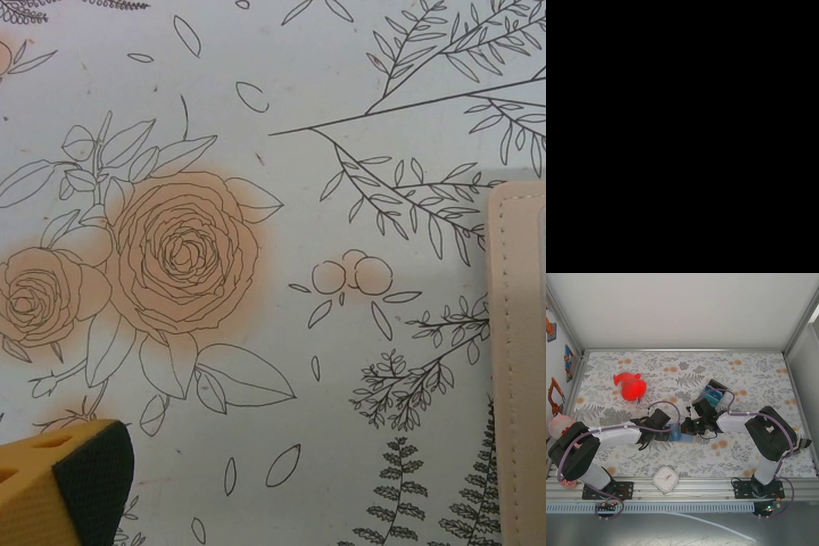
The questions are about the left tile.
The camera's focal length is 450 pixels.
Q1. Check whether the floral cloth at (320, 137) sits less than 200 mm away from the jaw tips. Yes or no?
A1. Yes

